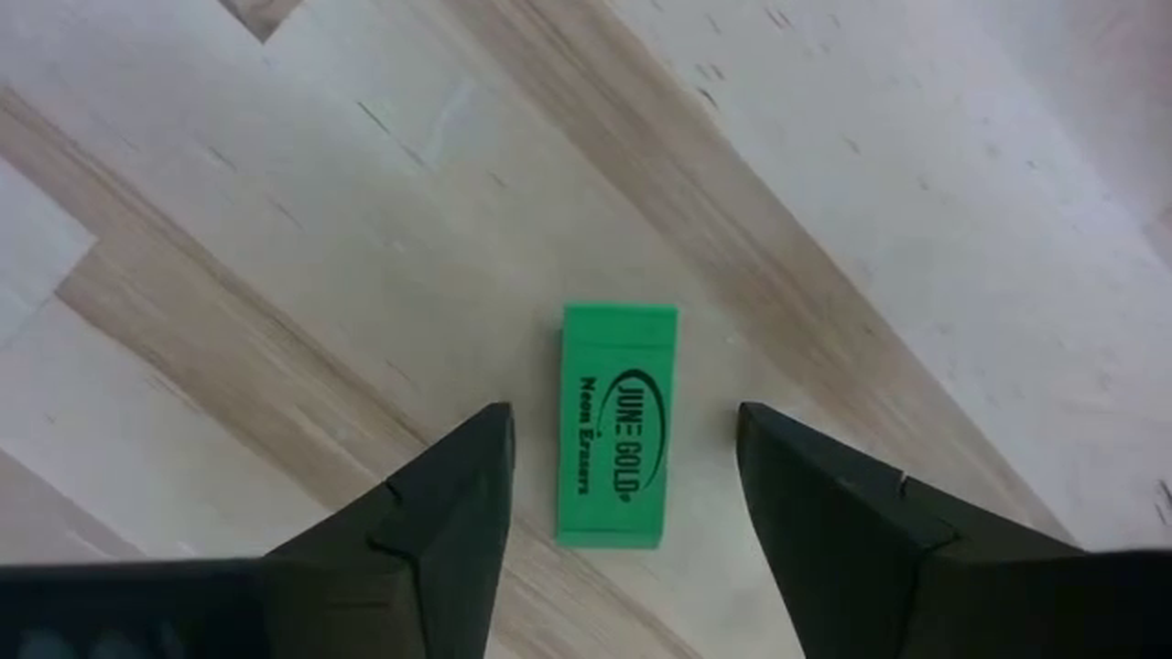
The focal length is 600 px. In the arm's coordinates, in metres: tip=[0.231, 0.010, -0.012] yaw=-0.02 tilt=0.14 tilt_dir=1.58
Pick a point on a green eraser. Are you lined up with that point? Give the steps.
Green eraser: pixel (618, 421)
Spot straight below the gripper: (642, 427)
Error right in the picture ≈ -0.004 m
Error up in the picture ≈ 0.003 m
Picture right, in the arm's axes = (cos(yaw), sin(yaw)) = (cos(-0.02), sin(-0.02)) = (1.000, -0.020)
Picture up, in the arm's axes = (-sin(yaw), cos(yaw)) = (0.020, 1.000)
Move = error right × picture right + error up × picture up = -0.004 × (1.000, -0.020) + 0.003 × (0.020, 1.000) = (-0.004, 0.003) m
Target = tip + move = (0.231, 0.010) + (-0.004, 0.003) = (0.227, 0.013) m
Length of the move = √((-0.004)² + 0.003²) = 0.005 m
Lined up (within 0.02 m)? 0.005 < 0.02, so yes
